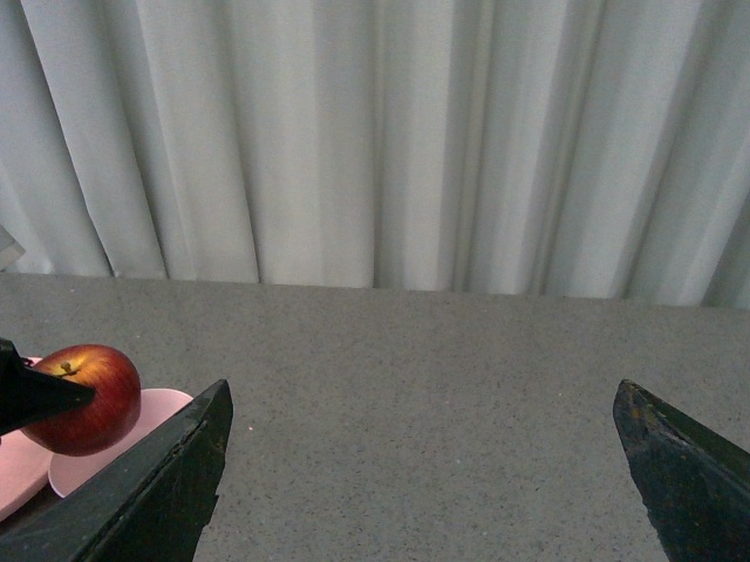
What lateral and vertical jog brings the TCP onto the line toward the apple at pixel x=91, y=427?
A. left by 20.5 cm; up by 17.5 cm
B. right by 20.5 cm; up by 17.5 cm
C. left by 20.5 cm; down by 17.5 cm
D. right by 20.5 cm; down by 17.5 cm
C.
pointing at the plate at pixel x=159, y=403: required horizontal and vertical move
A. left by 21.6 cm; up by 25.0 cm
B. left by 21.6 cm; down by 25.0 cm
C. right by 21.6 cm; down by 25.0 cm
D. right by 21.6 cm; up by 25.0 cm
B.
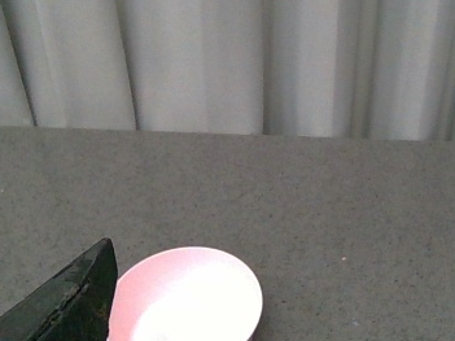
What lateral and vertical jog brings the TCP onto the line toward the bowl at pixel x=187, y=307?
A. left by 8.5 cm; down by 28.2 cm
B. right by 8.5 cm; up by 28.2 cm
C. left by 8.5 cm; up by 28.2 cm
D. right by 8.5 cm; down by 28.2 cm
A.
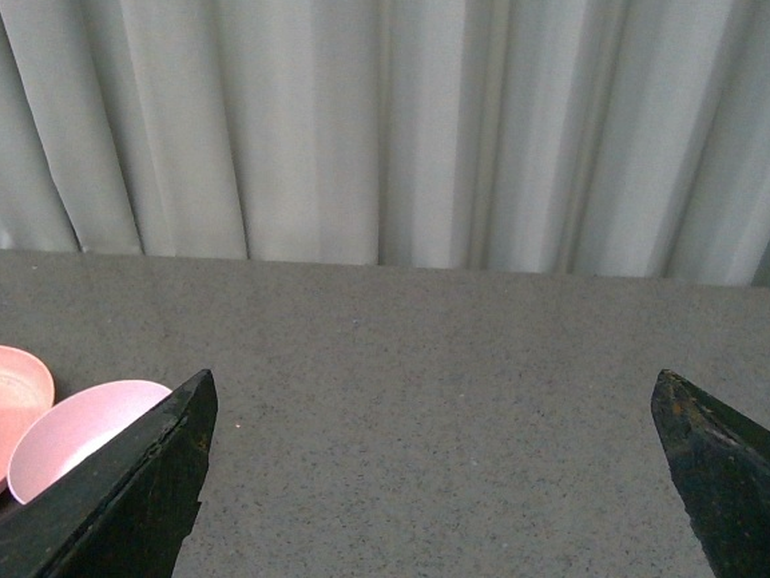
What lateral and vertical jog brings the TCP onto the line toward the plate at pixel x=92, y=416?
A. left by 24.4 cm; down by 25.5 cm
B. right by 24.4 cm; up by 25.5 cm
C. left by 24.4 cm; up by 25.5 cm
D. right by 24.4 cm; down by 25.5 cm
A.
